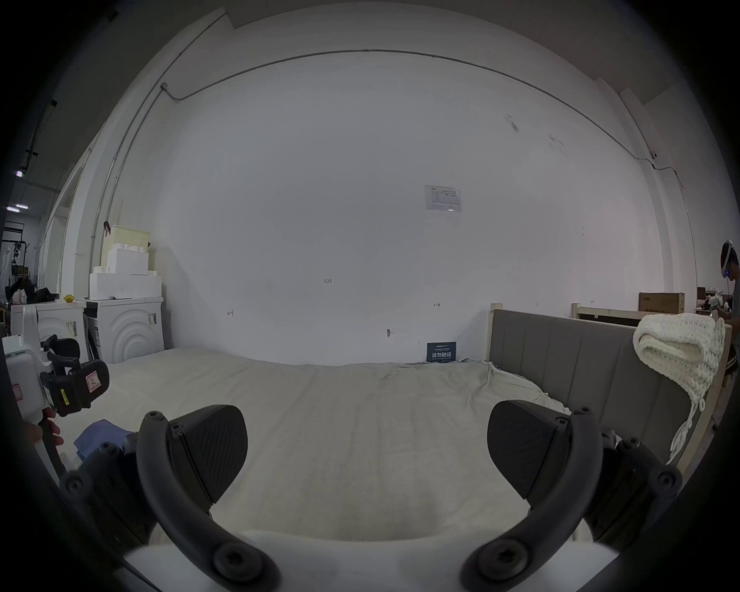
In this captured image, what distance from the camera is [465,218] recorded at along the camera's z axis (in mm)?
1193

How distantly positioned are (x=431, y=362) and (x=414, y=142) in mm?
1363

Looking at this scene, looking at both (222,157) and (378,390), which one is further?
(222,157)

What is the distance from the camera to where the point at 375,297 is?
3.938ft

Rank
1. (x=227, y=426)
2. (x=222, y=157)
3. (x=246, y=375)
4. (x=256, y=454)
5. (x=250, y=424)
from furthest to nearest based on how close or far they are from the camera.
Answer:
(x=222, y=157) > (x=246, y=375) > (x=250, y=424) > (x=256, y=454) > (x=227, y=426)

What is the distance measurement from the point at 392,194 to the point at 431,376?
39.59 inches

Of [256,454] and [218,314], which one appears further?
[218,314]

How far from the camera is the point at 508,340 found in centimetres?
90.2

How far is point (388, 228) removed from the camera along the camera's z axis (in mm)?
1196

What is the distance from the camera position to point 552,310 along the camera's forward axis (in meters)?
1.196

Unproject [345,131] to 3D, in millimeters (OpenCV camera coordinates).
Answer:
(-164, -1098, 1182)

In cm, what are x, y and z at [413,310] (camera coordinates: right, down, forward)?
(23.8, 7.9, 120.1)

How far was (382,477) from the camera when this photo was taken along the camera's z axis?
363 millimetres

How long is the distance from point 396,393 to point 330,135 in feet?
5.047

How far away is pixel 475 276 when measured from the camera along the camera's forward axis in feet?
3.926

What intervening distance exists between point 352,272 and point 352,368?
513 mm

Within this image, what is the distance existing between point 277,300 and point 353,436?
0.916m

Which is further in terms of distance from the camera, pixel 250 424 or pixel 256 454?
pixel 250 424

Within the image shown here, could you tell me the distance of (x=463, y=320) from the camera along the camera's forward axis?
119.9 cm

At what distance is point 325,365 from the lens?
1.193m

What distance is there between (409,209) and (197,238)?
1.452 metres

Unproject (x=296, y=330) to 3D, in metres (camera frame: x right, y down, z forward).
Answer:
(-0.421, 0.196, 1.199)

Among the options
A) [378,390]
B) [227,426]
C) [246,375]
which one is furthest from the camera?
[246,375]
